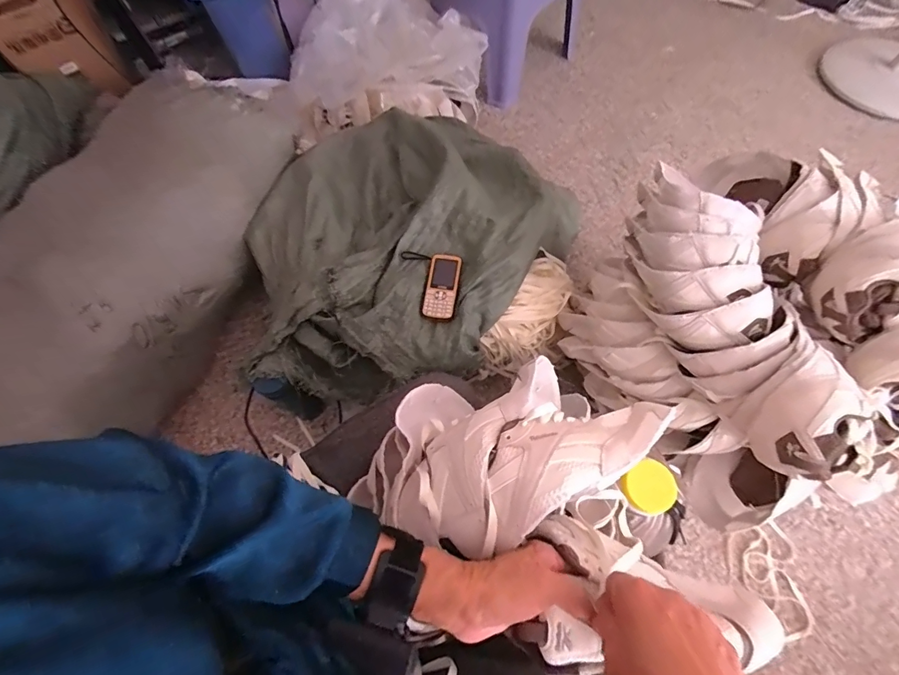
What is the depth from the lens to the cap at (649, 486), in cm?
45.8
